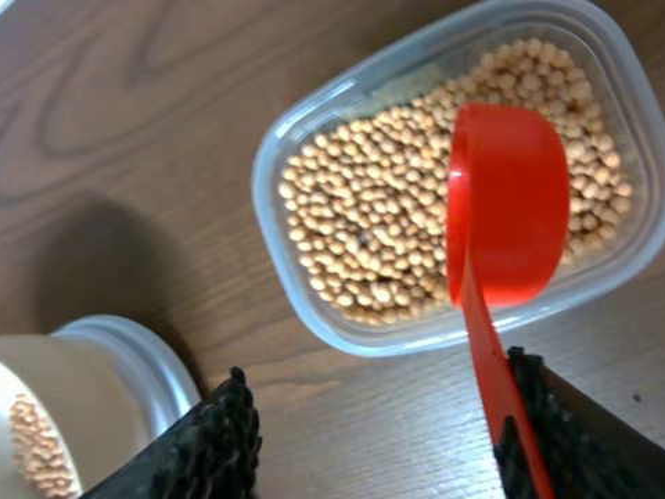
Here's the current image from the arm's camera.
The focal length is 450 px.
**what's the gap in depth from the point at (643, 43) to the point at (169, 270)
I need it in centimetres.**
approx. 12.3 centimeters

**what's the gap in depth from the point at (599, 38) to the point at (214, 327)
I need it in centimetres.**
approx. 16.4 centimeters

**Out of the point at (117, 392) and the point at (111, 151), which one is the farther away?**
the point at (111, 151)

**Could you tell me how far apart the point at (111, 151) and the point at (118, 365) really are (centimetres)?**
approx. 15.0 centimeters

